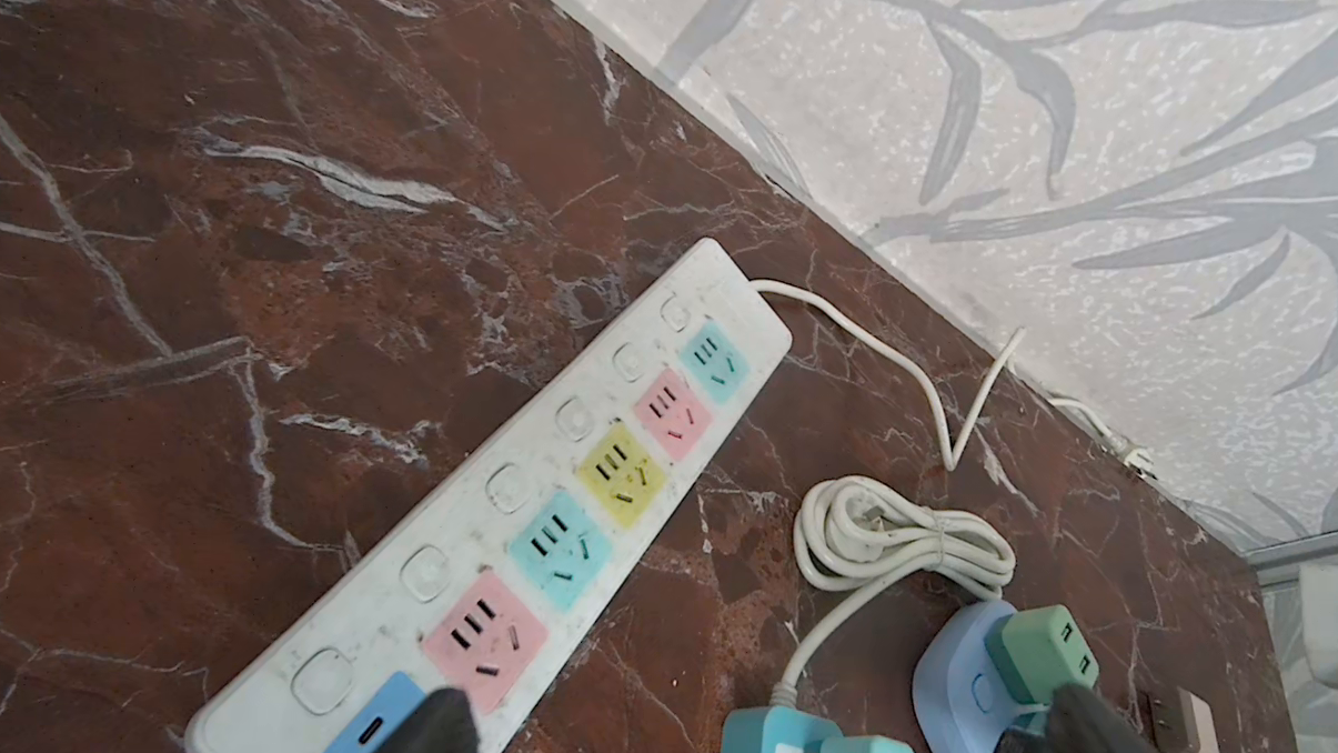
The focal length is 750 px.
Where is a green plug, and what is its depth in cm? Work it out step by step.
Location: (1035, 648)
Endpoints: (1002, 675), (1082, 635)
Size in the image = √((1082 - 1002)² + (675 - 635)²) = 89 px
Actual size ≈ 5.0 cm
Depth = focal length · actual size / size in the image = 750 · 5.0 / 89 = 42.1 cm
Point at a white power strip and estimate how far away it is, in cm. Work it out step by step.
Location: (472, 601)
Endpoints: (421, 502), (568, 658)
Size in the image = √((568 - 421)² + (658 - 502)²) = 214 px
Actual size ≈ 7.8 cm
Depth = focal length · actual size / size in the image = 750 · 7.8 / 214 = 27.3 cm
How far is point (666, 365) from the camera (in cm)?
37.5
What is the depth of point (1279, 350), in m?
0.634
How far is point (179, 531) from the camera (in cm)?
25.4
